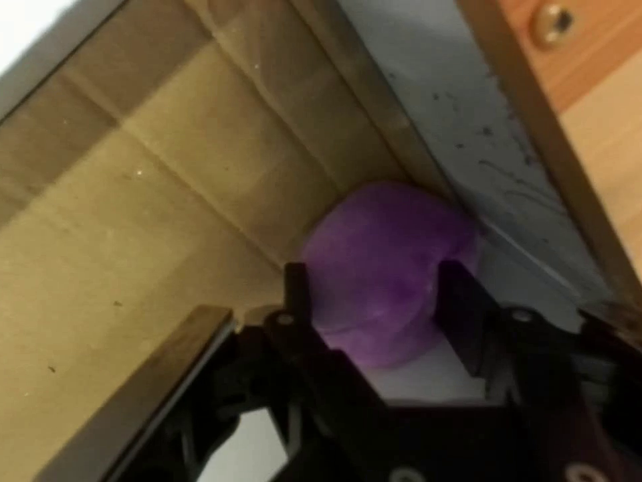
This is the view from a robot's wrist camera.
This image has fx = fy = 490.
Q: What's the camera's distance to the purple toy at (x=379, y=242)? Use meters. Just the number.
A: 0.165
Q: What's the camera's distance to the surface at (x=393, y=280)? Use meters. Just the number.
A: 0.159
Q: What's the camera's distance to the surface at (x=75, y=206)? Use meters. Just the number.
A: 0.158
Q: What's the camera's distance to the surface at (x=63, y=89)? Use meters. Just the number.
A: 0.141
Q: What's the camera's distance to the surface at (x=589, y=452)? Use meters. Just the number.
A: 0.076
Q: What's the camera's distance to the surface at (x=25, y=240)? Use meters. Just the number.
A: 0.158
